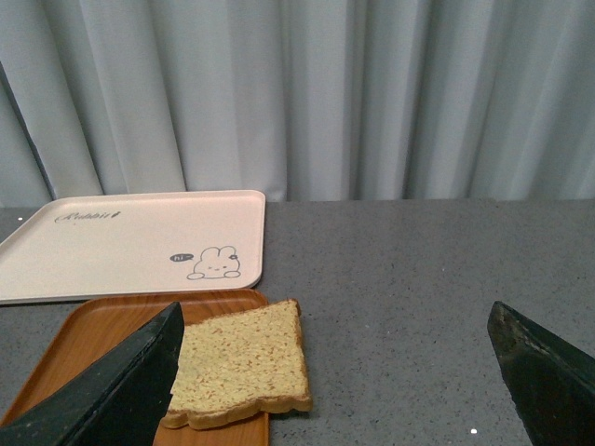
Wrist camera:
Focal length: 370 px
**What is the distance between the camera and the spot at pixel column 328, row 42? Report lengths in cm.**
Approx. 53.2 cm.

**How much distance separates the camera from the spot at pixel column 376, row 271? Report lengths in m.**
Approx. 0.483 m.

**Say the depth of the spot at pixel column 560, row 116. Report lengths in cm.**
Approx. 59.2 cm.

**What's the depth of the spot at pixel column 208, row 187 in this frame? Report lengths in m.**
Approx. 0.659 m.

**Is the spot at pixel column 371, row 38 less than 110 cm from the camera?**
Yes.

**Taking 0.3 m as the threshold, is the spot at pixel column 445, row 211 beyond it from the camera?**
Yes.

